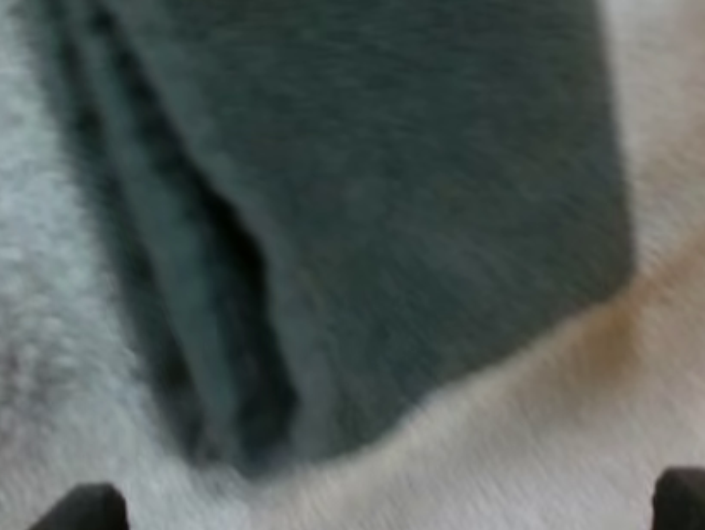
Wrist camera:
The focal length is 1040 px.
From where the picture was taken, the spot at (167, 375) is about 19 cm away.
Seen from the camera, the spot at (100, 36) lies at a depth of 18 cm.
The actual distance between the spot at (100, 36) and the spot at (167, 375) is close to 6 cm.
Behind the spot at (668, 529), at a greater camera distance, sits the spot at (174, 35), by 9 cm.
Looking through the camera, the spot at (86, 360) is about 18 cm away.
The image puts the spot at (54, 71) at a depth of 18 cm.
